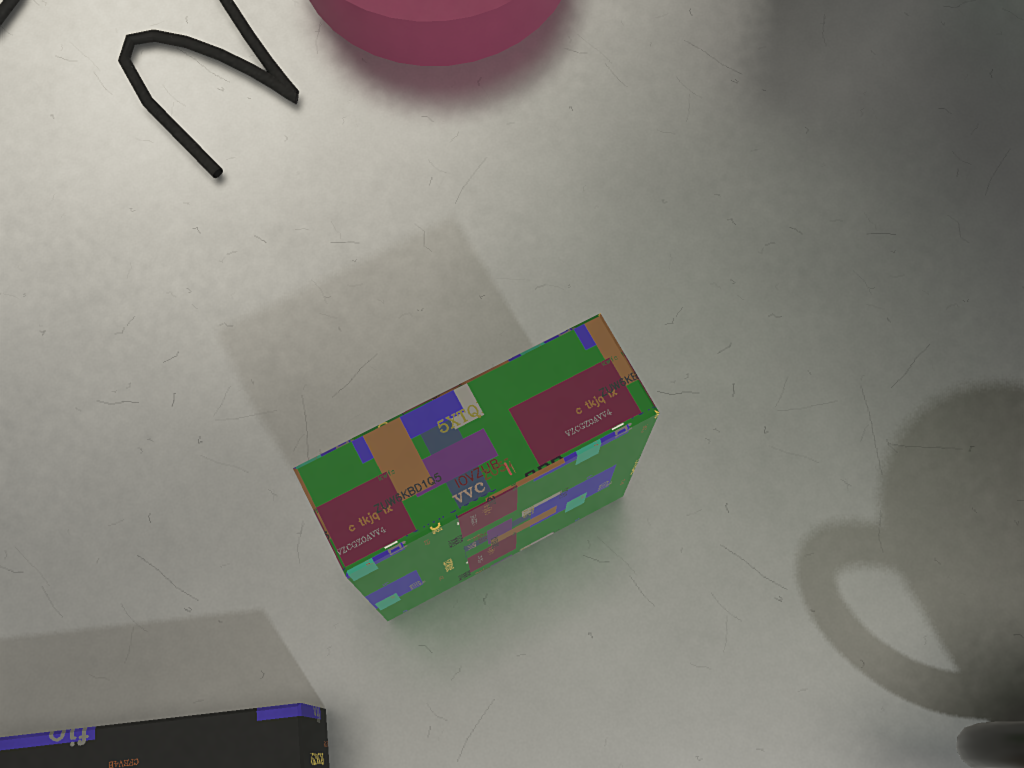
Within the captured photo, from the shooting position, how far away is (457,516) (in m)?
0.244

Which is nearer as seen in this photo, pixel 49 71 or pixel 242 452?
pixel 242 452

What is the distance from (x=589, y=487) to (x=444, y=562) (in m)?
0.040

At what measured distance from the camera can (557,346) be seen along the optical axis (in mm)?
254

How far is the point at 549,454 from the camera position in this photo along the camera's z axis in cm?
24.7

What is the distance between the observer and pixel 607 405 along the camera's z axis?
250mm

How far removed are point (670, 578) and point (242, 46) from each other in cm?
21.3

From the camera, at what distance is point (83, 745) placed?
0.274 m

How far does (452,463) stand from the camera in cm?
24.6

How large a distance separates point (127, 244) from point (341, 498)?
0.153 m

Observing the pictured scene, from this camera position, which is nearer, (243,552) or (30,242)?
(243,552)

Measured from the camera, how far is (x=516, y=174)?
1.192 feet

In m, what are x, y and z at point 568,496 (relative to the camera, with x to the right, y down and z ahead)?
(0.014, 0.027, 0.287)

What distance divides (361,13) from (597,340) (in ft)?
0.517

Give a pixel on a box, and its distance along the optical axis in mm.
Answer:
(482, 468), 246 mm

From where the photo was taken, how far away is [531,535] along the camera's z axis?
0.313m

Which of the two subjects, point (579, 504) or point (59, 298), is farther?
point (59, 298)

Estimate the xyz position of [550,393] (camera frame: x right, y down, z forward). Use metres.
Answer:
(0.008, 0.002, 0.251)
